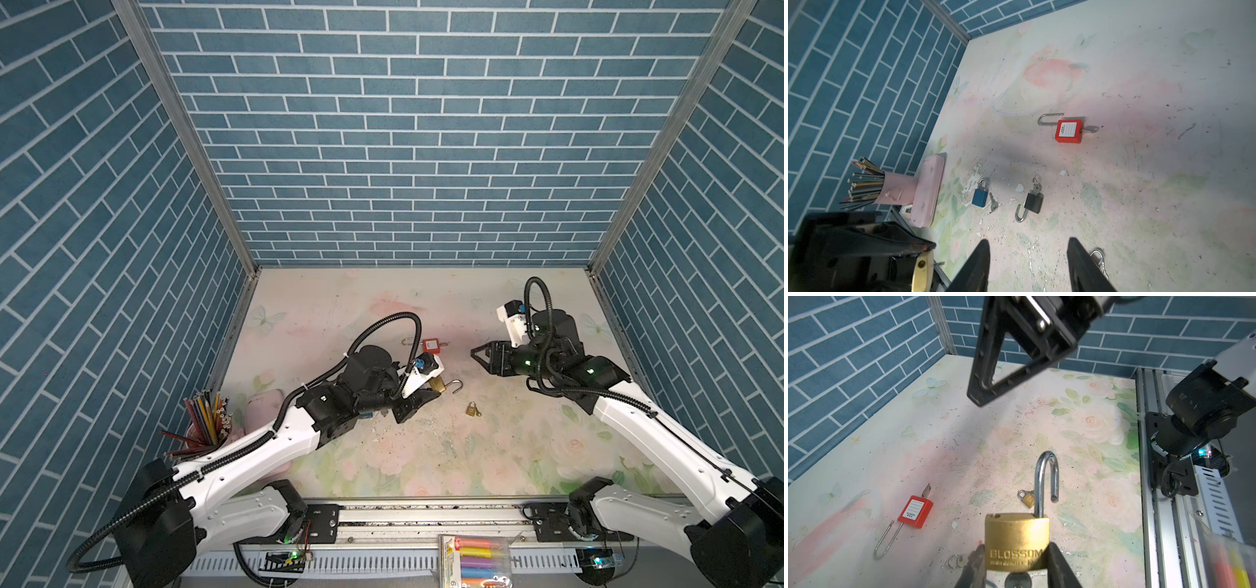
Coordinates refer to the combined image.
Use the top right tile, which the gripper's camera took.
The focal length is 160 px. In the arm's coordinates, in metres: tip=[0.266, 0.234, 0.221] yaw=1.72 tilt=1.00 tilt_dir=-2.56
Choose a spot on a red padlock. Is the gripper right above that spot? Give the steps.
Red padlock: at (1068, 131)
Where the gripper would land: (1098, 234)
Gap right in the picture ≈ -0.019 m
Gap up in the picture ≈ 0.164 m
Picture right, in the arm's axes = (cos(yaw), sin(yaw)) = (cos(1.72), sin(1.72)) = (-0.149, 0.989)
Picture up, in the arm's axes = (-sin(yaw), cos(yaw)) = (-0.989, -0.149)
Move = gap right × picture right + gap up × picture up = -0.019 × (-0.149, 0.989) + 0.164 × (-0.989, -0.149) = (-0.159, -0.043) m
Target = tip + move = (0.266, 0.234) + (-0.159, -0.043) = (0.107, 0.191) m
Distance to move = √((-0.159)² + (-0.043)²) = 0.165 m
Lined up (within 0.02 m)? 0.165 ≥ 0.02, so no
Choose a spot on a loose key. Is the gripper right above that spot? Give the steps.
Loose key: at (993, 203)
Where the gripper would land: (1098, 234)
Gap right in the picture ≈ -0.218 m
Gap up in the picture ≈ 0.057 m
Picture right, in the arm's axes = (cos(yaw), sin(yaw)) = (cos(1.72), sin(1.72)) = (-0.149, 0.989)
Picture up, in the arm's axes = (-sin(yaw), cos(yaw)) = (-0.989, -0.149)
Move = gap right × picture right + gap up × picture up = -0.218 × (-0.149, 0.989) + 0.057 × (-0.989, -0.149) = (-0.024, -0.224) m
Target = tip + move = (0.266, 0.234) + (-0.024, -0.224) = (0.242, 0.010) m
Distance to move = √((-0.024)² + (-0.224)²) = 0.225 m
Lined up (within 0.02 m)? 0.225 ≥ 0.02, so no
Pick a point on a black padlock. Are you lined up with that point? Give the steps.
Black padlock: at (1033, 201)
Where the gripper would land: (1098, 234)
Gap right in the picture ≈ -0.105 m
Gap up in the picture ≈ 0.053 m
Picture right, in the arm's axes = (cos(yaw), sin(yaw)) = (cos(1.72), sin(1.72)) = (-0.149, 0.989)
Picture up, in the arm's axes = (-sin(yaw), cos(yaw)) = (-0.989, -0.149)
Move = gap right × picture right + gap up × picture up = -0.105 × (-0.149, 0.989) + 0.053 × (-0.989, -0.149) = (-0.037, -0.112) m
Target = tip + move = (0.266, 0.234) + (-0.037, -0.112) = (0.229, 0.122) m
Distance to move = √((-0.037)² + (-0.112)²) = 0.118 m
Lined up (within 0.02 m)? 0.118 ≥ 0.02, so no
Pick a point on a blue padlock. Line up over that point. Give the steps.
Blue padlock: at (981, 195)
Where the gripper would land: (1098, 234)
Gap right in the picture ≈ -0.248 m
Gap up in the picture ≈ 0.077 m
Picture right, in the arm's axes = (cos(yaw), sin(yaw)) = (cos(1.72), sin(1.72)) = (-0.149, 0.989)
Picture up, in the arm's axes = (-sin(yaw), cos(yaw)) = (-0.989, -0.149)
Move = gap right × picture right + gap up × picture up = -0.248 × (-0.149, 0.989) + 0.077 × (-0.989, -0.149) = (-0.039, -0.257) m
Target = tip + move = (0.266, 0.234) + (-0.039, -0.257) = (0.227, -0.023) m
Distance to move = √((-0.039)² + (-0.257)²) = 0.260 m
Lined up to begin with (within 0.02 m)? 0.260 ≥ 0.02, so no
